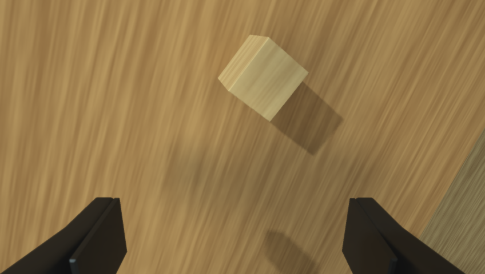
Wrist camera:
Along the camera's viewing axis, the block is 0.144 metres out.
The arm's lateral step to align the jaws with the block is 0.013 metres right.
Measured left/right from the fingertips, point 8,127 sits 0.123 metres left.
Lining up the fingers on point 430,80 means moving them 0.135 metres right and 0.034 metres up.
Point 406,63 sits 0.165 metres from the gripper's fingertips.
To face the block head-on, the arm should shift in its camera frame up.
